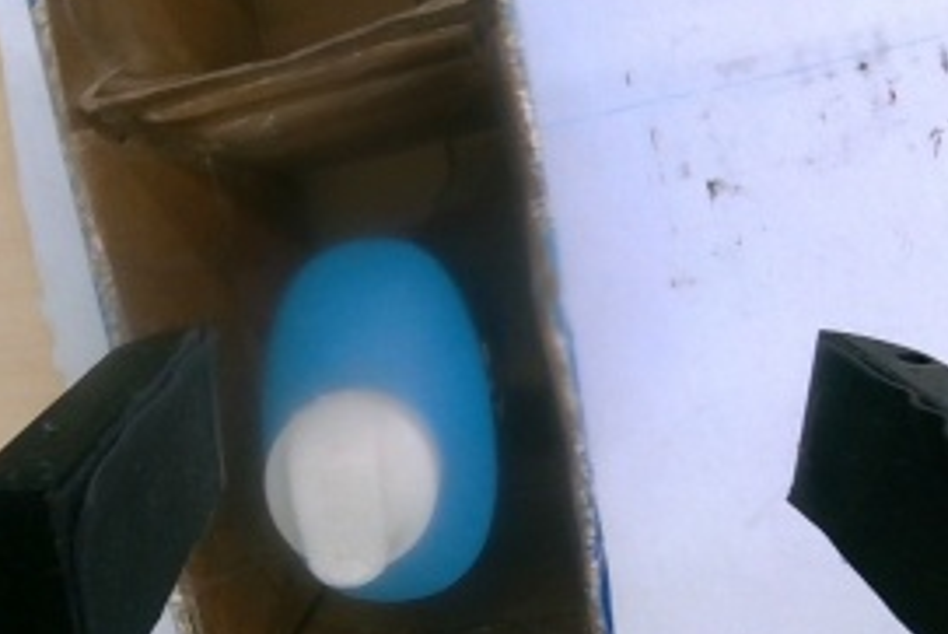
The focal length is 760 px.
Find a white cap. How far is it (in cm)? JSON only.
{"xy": [348, 485], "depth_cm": 13.4}
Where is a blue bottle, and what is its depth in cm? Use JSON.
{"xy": [379, 422], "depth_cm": 14.1}
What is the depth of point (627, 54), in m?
0.316
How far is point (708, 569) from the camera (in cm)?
32.7
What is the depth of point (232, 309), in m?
0.234
